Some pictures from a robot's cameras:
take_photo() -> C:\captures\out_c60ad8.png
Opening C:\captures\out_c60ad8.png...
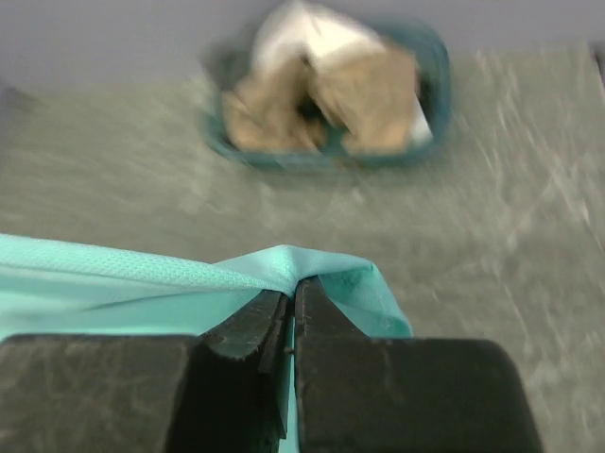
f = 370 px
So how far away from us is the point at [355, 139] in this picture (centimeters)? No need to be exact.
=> 52 cm
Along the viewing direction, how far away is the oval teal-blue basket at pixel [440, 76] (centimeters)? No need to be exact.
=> 52 cm
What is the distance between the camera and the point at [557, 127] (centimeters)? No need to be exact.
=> 55 cm
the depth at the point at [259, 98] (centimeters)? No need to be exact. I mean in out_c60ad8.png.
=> 52 cm
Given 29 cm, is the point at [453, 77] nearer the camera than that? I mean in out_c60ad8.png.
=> no
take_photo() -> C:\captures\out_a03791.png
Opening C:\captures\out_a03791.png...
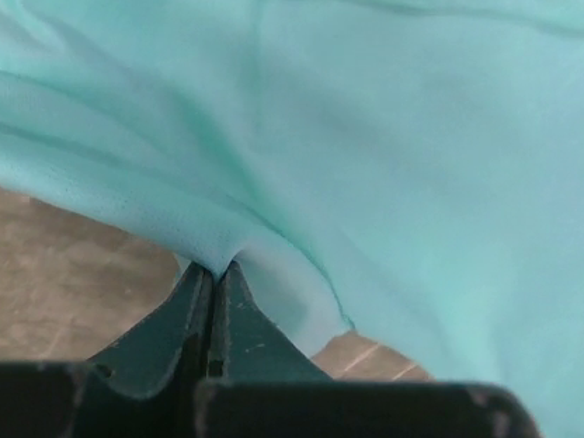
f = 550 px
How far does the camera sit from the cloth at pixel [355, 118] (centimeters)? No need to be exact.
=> 23 cm
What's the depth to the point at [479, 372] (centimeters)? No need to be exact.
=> 32 cm
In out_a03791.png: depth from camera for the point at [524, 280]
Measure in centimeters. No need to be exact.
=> 30 cm
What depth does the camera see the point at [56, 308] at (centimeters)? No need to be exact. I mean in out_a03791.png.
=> 23 cm
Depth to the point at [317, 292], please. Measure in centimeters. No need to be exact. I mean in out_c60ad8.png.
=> 11 cm
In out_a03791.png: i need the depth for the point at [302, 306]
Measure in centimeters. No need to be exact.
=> 20 cm
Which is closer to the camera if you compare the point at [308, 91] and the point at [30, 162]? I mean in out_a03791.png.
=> the point at [30, 162]
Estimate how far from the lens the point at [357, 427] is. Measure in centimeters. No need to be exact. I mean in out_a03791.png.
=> 3 cm
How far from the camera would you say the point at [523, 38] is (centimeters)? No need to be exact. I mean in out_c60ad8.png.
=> 60 cm
